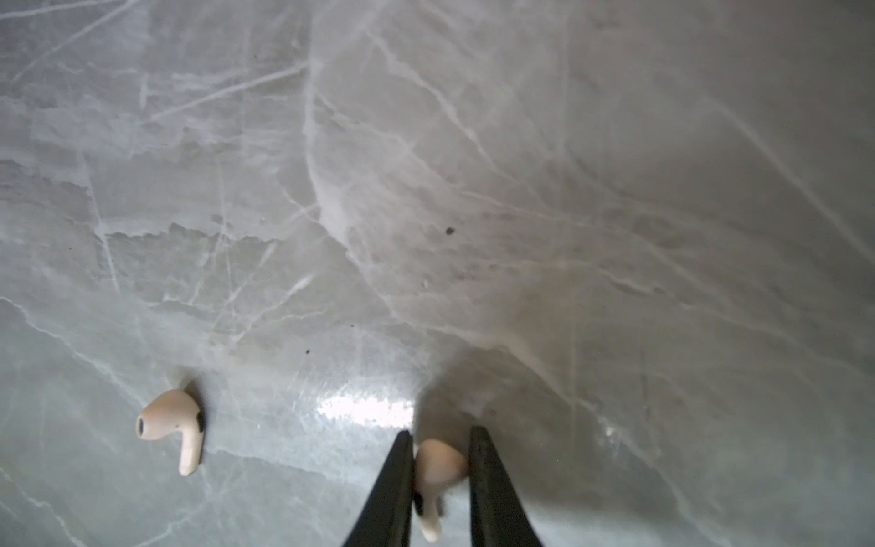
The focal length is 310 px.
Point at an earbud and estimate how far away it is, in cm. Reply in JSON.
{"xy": [171, 413], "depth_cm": 10.9}
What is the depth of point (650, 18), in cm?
7.6
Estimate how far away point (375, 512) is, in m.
0.066
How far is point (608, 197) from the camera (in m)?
0.082
